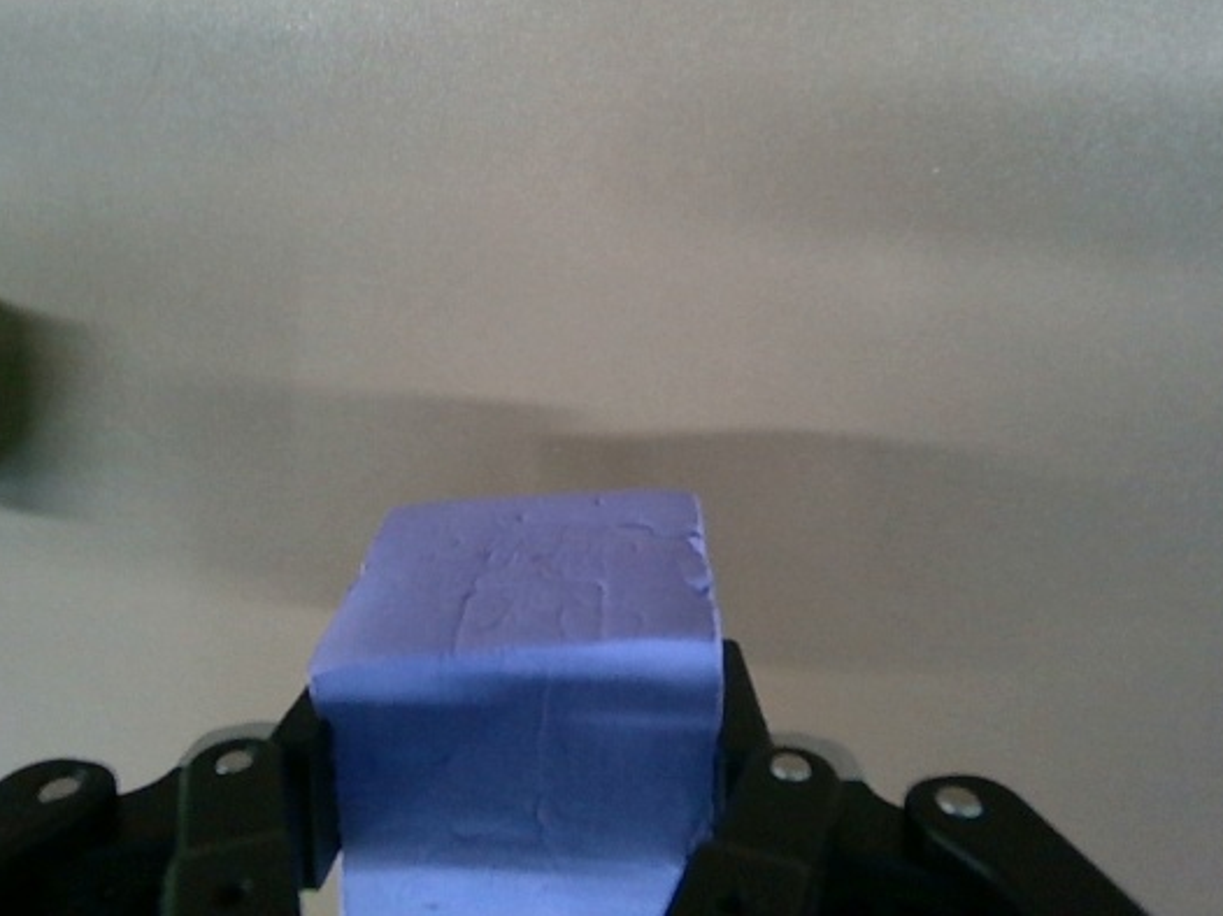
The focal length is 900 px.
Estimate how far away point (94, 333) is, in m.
0.236
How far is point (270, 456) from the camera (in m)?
0.242
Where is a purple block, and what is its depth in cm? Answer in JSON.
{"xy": [519, 661], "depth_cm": 12.0}
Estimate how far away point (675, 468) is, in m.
0.230
